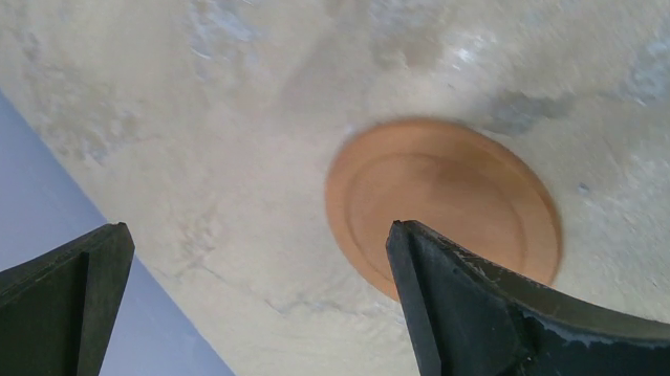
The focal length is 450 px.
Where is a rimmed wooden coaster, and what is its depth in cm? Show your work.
Pixel: (425, 172)
Opposite edges: (328, 216), (549, 195)
Apparent size = √((549 − 328)² + (216 − 195)²) = 222 px
Actual size ≈ 8.9 cm
Depth = focal length × actual size ÷ apparent size = 450 × 8.9 ÷ 222 = 18.0 cm
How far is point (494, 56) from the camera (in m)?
0.137
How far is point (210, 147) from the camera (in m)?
0.235
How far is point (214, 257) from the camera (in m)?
0.282
